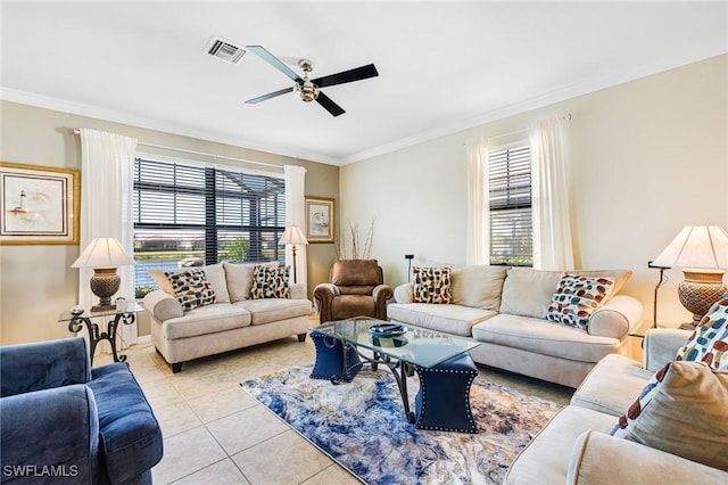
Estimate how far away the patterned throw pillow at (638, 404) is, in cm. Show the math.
Opposite edges: (670, 362), (612, 435)
Real size ~ 27.1 cm
Size in the image = sqrt((670 - 612)**2 + (435 - 362)**2) = 93 px
Focal length ~ 320 px
Distance from the camera = focal length * real size / size in the image = 320 * 27.1 / 93 = 93.2 cm
